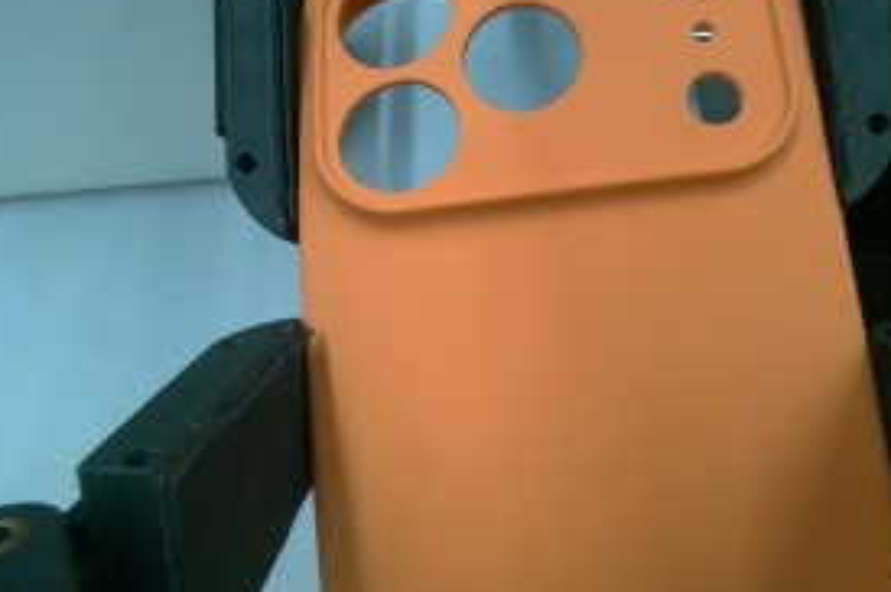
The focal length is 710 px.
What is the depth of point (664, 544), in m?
0.080
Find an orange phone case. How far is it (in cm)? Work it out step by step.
Position in the image: (603, 486)
Edge pixels: (314, 340), (856, 309)
Apparent span = √((856 − 314)² + (340 − 309)²) = 543 px
Actual span ≈ 6.6 cm
Distance from the camera = focal length × actual span ÷ apparent span = 710 × 6.6 ÷ 543 = 8.6 cm
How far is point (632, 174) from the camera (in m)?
0.088
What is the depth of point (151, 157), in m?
0.229
